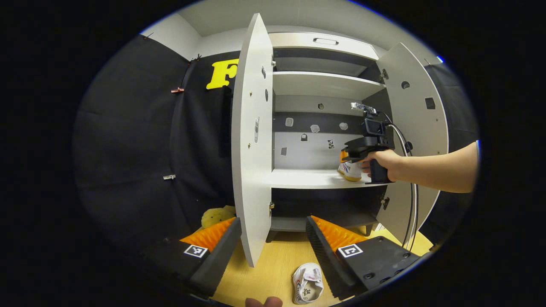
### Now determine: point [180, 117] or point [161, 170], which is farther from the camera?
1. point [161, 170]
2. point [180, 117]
2

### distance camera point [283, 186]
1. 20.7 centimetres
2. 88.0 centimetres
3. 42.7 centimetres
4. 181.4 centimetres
3

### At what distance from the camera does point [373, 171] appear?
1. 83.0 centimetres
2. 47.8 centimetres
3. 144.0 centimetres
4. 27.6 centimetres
4

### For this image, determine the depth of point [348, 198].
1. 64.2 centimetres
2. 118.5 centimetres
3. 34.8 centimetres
1

